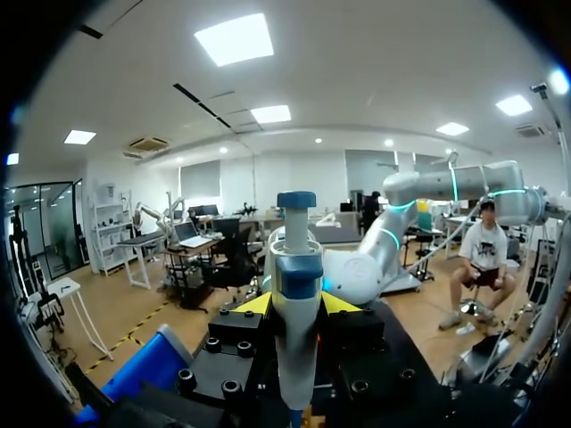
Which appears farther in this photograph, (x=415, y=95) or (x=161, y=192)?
(x=161, y=192)

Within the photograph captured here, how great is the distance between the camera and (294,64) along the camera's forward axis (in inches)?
58.28

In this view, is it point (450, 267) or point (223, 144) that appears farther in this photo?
point (223, 144)

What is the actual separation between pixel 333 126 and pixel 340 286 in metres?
3.819

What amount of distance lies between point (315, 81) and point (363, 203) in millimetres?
3508

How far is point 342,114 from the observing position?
2.887 m

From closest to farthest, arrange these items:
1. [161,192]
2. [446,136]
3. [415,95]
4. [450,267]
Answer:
[415,95] → [450,267] → [446,136] → [161,192]

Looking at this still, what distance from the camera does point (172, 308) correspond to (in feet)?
5.821

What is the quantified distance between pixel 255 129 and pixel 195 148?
4.788 feet

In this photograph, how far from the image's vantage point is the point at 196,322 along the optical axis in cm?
160.1

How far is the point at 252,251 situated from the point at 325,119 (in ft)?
8.678

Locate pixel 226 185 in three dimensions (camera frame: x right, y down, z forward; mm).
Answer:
(-1967, -1066, 5118)

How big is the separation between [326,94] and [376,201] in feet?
9.776

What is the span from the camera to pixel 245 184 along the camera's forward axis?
16.785ft

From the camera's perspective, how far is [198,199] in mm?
5188

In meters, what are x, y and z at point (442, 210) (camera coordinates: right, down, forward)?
(3.772, -0.311, 3.742)

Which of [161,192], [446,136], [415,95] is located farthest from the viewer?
[161,192]

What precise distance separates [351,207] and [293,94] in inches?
138.89

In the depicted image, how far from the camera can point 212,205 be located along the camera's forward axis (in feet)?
17.089

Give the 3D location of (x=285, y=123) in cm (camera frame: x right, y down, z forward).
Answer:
(-17.1, -192.3, 329.7)

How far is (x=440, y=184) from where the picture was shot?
427 mm

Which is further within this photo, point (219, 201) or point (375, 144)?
point (219, 201)

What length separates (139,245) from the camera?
2078mm
